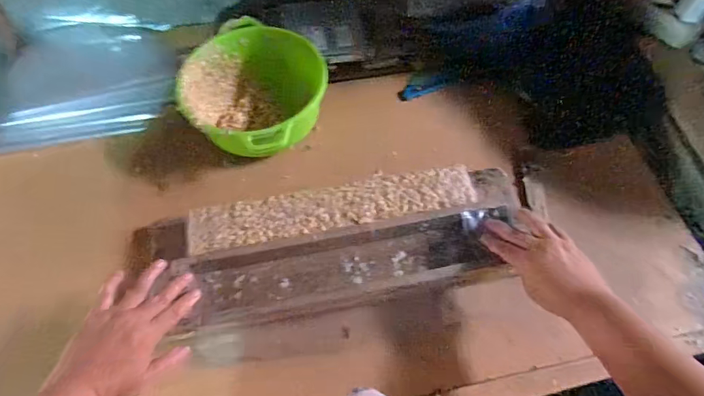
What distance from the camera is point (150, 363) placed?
432 millimetres

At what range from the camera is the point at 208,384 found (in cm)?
49.0

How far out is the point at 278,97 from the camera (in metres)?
0.670

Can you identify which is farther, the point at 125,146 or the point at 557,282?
the point at 125,146

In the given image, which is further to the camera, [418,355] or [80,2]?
[80,2]

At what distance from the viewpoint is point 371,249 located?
22.36 inches

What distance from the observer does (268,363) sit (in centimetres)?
51.4

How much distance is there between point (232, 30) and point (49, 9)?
14.33 inches

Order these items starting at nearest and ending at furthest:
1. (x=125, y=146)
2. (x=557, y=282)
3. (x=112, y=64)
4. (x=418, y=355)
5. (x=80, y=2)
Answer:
(x=557, y=282)
(x=418, y=355)
(x=125, y=146)
(x=80, y=2)
(x=112, y=64)

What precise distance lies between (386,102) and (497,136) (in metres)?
0.257

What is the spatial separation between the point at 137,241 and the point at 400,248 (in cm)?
35.4

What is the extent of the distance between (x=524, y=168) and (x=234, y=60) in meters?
0.488

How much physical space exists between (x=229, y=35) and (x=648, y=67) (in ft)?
2.294

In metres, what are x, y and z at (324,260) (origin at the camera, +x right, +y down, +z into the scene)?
(-0.035, 0.081, 0.544)

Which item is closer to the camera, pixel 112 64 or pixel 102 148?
pixel 102 148

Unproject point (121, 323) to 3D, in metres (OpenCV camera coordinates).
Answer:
(-0.237, 0.129, 0.433)

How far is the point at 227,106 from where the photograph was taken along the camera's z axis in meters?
0.687

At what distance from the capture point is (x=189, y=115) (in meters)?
0.567

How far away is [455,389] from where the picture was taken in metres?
0.510

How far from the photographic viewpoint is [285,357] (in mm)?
518

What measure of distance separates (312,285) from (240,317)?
9.6cm

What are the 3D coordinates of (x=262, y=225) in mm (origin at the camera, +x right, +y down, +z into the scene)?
(-114, 35, 533)

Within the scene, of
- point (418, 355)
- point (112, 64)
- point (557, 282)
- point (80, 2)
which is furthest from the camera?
point (112, 64)
